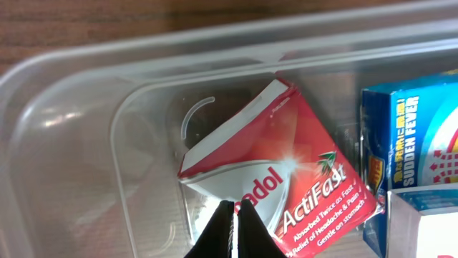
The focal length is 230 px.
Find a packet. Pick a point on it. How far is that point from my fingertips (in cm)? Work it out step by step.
Where the fingertips would meet: at (228, 211), depth ≈ 9.5 cm
Packet: at (268, 160), depth ≈ 10.0 cm
Ahead = object depth - fingertip depth = 10.0 - 9.5 = 0.5 cm
Right of the fingertips ≈ 1.7 cm
Down from the fingertips ≈ -2.0 cm
Distance = sqrt(ahead^2 + right^2 + down^2) = sqrt(0.5^2 + 1.7^2 + (-2.0)^2) = 2.7 cm
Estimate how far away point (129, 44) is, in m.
0.131
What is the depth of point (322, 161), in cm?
10.1
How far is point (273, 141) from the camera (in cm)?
10.0
